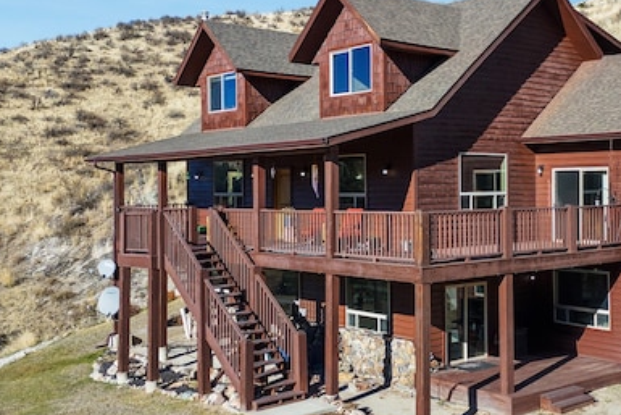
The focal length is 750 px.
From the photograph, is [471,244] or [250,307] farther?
[250,307]

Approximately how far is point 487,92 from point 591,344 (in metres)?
6.72

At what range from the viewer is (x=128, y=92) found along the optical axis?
5937 cm

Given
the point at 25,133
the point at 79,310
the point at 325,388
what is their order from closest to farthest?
1. the point at 325,388
2. the point at 79,310
3. the point at 25,133

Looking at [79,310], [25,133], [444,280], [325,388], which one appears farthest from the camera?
[25,133]

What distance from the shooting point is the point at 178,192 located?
42.8 metres

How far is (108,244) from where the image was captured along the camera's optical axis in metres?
37.7

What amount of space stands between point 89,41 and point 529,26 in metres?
60.0

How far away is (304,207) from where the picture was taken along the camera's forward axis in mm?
20388

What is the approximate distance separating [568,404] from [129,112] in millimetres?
46407

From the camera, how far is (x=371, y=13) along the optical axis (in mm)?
18468

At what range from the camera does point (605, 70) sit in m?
19.6

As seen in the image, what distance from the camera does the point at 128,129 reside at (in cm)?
5272

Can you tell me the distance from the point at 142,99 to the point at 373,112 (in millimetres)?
42191

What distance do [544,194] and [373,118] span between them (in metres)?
5.08

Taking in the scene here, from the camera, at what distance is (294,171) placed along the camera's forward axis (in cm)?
2079

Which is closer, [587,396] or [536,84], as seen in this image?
[587,396]

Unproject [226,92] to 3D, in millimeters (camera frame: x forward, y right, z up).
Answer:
(24253, -2619, 3626)

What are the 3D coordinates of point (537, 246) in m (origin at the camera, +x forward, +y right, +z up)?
(15.69, 4.84, -0.83)

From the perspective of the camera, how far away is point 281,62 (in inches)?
956

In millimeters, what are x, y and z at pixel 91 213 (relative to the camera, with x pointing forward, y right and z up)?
(41037, -11434, -334)

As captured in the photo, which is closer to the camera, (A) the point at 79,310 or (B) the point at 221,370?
(B) the point at 221,370

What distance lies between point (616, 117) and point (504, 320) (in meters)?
5.93
